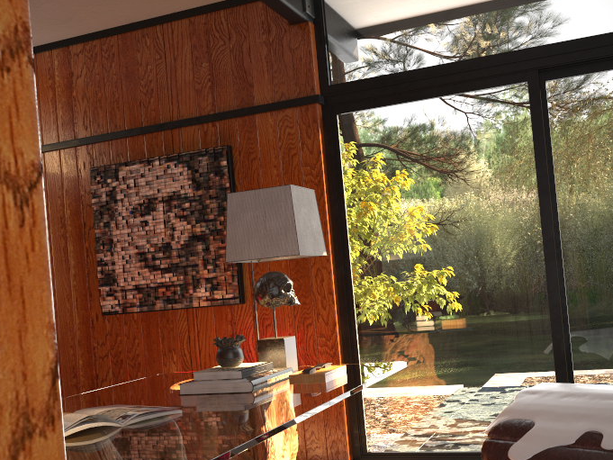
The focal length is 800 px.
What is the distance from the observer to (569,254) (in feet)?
12.8

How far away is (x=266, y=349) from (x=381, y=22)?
196 centimetres

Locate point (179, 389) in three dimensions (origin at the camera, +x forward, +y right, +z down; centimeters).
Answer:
(290, -47, 59)

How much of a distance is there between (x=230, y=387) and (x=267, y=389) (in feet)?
0.41

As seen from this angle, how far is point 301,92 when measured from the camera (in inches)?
169

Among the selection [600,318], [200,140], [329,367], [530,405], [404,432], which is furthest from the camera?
[200,140]

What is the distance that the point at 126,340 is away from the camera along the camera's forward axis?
462 centimetres

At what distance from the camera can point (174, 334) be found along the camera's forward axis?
4508 millimetres

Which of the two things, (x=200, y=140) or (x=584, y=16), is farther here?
(x=200, y=140)

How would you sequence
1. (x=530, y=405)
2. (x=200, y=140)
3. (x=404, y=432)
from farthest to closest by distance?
(x=200, y=140) > (x=404, y=432) > (x=530, y=405)

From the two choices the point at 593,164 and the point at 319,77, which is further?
the point at 319,77

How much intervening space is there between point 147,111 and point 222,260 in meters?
1.01

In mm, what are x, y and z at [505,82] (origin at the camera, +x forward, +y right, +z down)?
(3987, 976, -723)

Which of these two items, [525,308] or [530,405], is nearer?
[530,405]

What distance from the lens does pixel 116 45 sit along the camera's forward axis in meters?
4.71

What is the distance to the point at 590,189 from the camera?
12.7ft

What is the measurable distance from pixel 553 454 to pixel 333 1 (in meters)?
2.76

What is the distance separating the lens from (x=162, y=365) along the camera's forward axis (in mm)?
4529

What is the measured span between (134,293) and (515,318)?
2.10m

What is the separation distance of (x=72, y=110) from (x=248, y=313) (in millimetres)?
1669

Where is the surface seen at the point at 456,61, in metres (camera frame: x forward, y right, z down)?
(4.06, 0.75, -0.84)

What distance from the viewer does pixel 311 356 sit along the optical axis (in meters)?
4.21

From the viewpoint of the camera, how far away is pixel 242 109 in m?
4.38
